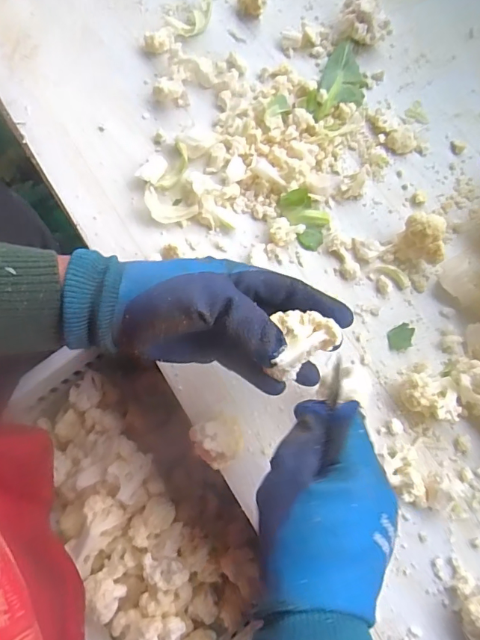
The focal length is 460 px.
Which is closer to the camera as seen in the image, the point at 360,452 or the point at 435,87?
the point at 360,452

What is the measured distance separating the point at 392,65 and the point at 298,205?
0.23 m

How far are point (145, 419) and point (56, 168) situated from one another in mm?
309

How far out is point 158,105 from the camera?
0.53 metres

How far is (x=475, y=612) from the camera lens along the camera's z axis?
0.35 metres

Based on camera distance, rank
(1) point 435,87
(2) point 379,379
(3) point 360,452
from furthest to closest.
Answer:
(1) point 435,87, (2) point 379,379, (3) point 360,452

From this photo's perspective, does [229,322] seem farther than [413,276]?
No

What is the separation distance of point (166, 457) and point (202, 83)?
445mm

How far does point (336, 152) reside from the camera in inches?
19.91

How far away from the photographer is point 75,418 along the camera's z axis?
56.6 centimetres

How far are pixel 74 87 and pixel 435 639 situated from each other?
66.2cm

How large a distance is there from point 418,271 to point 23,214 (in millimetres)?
379

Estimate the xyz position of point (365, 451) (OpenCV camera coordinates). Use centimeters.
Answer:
(7.6, 8.0, 27.8)

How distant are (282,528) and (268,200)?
339 mm

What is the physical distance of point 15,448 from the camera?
17.58 inches

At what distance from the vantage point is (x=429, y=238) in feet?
1.43

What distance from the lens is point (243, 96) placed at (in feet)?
1.73

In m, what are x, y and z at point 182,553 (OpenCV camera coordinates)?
(-0.062, 0.251, 0.490)

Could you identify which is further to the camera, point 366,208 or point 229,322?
point 366,208

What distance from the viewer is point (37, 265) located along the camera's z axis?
313 mm

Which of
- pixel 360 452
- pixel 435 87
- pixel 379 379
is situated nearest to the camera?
pixel 360 452

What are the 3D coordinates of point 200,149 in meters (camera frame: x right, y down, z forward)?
(-0.043, -0.187, 0.501)

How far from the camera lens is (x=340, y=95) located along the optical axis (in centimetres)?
51.0
